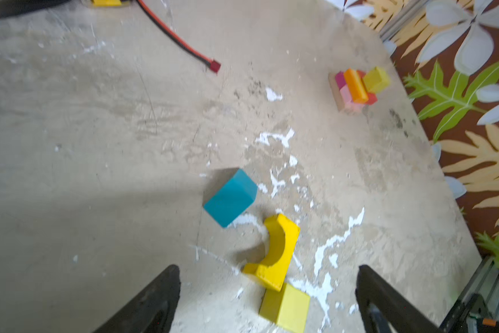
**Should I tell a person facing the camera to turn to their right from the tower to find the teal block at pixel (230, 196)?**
Yes

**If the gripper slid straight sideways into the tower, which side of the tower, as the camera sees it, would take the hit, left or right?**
Left

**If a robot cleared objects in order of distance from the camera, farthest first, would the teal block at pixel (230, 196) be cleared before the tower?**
No

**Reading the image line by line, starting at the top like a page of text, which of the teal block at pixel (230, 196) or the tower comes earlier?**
The tower

